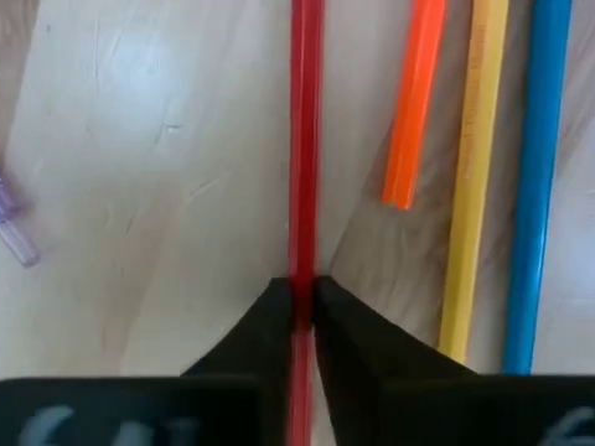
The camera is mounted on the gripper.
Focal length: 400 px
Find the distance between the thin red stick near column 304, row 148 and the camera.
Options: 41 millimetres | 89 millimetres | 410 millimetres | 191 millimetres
89 millimetres
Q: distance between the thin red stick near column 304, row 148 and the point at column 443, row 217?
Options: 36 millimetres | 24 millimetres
36 millimetres
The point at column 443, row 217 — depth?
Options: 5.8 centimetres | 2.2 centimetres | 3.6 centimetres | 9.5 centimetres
9.5 centimetres
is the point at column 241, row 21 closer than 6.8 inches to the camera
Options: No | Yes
Yes
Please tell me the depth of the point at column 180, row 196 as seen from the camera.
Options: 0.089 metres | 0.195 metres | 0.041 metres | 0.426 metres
0.089 metres
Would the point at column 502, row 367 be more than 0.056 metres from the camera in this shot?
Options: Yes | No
Yes
